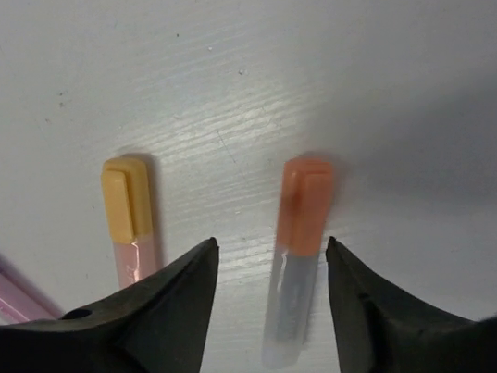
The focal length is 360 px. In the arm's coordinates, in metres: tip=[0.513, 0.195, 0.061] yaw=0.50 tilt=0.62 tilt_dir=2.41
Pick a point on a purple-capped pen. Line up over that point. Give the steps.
Purple-capped pen: at (4, 298)
Going straight down, the gripper lands at: (289, 223)
Error right in the image ≈ -0.192 m
Error up in the image ≈ -0.066 m
Image right, in the arm's axes = (cos(yaw), sin(yaw)) = (cos(0.50), sin(0.50)) = (0.878, 0.479)
Image up, in the arm's axes = (-sin(yaw), cos(yaw)) = (-0.479, 0.878)
Move = error right * image right + error up * image up = -0.192 * (0.878, 0.479) + (-0.066) * (-0.479, 0.878) = (-0.137, -0.150) m
Target = tip + move = (0.513, 0.195) + (-0.137, -0.150) = (0.376, 0.045) m
Length of the move = sqrt((-0.137)^2 + (-0.150)^2) = 0.203 m
Lined up already (within 0.02 m)? 0.203 >= 0.02, so no
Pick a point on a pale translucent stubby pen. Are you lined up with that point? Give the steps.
Pale translucent stubby pen: at (125, 180)
Going straight down, the gripper lands at: (289, 223)
Error right in the image ≈ -0.085 m
Error up in the image ≈ 0.019 m
Image right, in the arm's axes = (cos(yaw), sin(yaw)) = (cos(0.50), sin(0.50)) = (0.878, 0.479)
Image up, in the arm's axes = (-sin(yaw), cos(yaw)) = (-0.479, 0.878)
Move = error right * image right + error up * image up = -0.085 * (0.878, 0.479) + 0.019 * (-0.479, 0.878) = (-0.084, -0.024) m
Target = tip + move = (0.513, 0.195) + (-0.084, -0.024) = (0.429, 0.171) m
Length of the move = sqrt((-0.084)^2 + (-0.024)^2) = 0.087 m
Lined up (within 0.02 m)? 0.087 >= 0.02, so no
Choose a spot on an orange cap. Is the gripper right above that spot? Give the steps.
Orange cap: at (308, 178)
Going straight down, the gripper lands at: (289, 223)
Error right in the image ≈ 0.010 m
Error up in the image ≈ 0.024 m
Image right, in the arm's axes = (cos(yaw), sin(yaw)) = (cos(0.50), sin(0.50)) = (0.878, 0.479)
Image up, in the arm's axes = (-sin(yaw), cos(yaw)) = (-0.479, 0.878)
Move = error right * image right + error up * image up = 0.010 * (0.878, 0.479) + 0.024 * (-0.479, 0.878) = (-0.003, 0.026) m
Target = tip + move = (0.513, 0.195) + (-0.003, 0.026) = (0.510, 0.221) m
Length of the move = sqrt((-0.003)^2 + 0.026^2) = 0.026 m
Lined up (within 0.02 m)? 0.026 >= 0.02, so no
